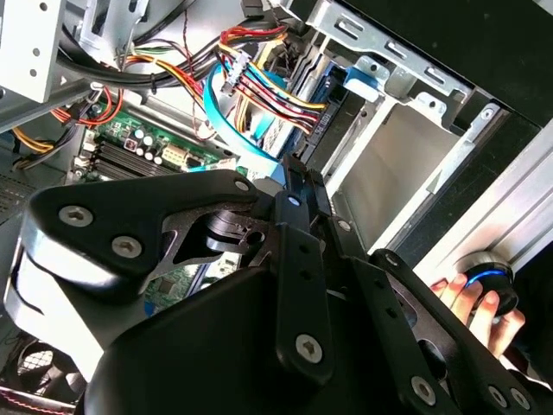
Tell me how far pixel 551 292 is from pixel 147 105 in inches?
30.98

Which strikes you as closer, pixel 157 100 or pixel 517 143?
pixel 517 143

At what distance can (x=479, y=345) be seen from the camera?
0.312 feet

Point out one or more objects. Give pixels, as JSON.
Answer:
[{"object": "disk", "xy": [279, 121]}]

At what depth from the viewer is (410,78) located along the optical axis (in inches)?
6.88

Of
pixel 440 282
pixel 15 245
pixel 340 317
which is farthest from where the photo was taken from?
pixel 440 282

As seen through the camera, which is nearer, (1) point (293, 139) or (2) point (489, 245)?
(1) point (293, 139)

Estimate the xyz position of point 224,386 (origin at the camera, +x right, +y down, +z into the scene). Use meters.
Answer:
(-0.009, 0.031, 0.058)

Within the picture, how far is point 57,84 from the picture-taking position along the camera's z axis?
24.8 cm

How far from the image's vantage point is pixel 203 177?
0.107m

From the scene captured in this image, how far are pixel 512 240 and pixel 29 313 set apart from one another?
482 millimetres

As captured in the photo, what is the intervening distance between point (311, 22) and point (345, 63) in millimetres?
30

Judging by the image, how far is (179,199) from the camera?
93mm

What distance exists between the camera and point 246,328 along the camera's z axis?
7.1 cm

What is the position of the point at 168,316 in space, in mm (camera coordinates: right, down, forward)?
(-21, 22, 66)

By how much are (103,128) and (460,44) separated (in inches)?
12.05

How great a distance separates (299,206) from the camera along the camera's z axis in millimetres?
121

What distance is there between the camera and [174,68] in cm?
25.8
